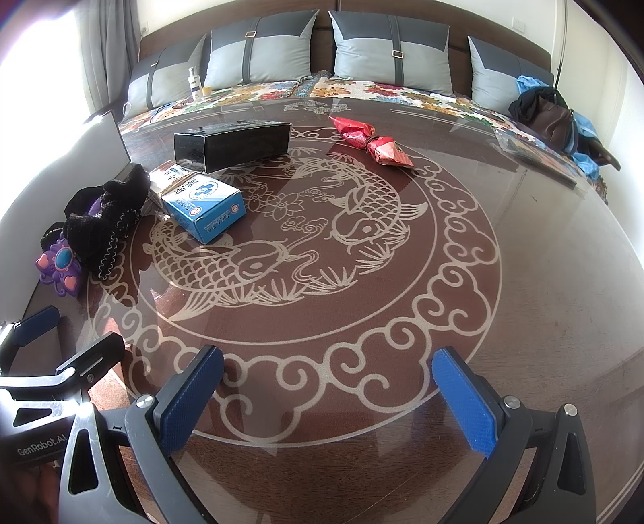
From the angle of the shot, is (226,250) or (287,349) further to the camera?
(226,250)

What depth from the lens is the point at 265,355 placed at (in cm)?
11.4

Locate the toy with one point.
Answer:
[60,262]

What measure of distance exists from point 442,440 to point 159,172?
29.6 cm

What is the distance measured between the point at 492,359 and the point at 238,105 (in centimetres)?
54.1

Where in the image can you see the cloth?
(105, 218)

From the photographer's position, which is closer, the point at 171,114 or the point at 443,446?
the point at 443,446

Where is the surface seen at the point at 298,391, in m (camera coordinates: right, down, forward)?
(-0.012, 0.052, 0.104)

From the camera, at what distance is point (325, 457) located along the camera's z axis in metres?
0.086

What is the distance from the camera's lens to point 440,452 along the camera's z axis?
0.083 m

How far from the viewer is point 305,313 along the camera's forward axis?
0.419 feet

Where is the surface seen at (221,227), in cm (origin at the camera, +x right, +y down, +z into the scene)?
(-7.2, -3.4, 15.7)

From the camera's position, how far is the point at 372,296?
13.4 centimetres

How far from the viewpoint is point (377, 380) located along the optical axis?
10.7 centimetres

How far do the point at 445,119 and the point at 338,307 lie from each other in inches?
16.57

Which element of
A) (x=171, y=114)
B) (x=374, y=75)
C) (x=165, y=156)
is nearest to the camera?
(x=165, y=156)

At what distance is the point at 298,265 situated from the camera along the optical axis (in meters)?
0.147

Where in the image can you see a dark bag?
(552, 113)

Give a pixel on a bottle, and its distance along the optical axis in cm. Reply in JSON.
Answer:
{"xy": [195, 83], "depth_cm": 69.3}

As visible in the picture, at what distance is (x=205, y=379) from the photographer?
89 mm
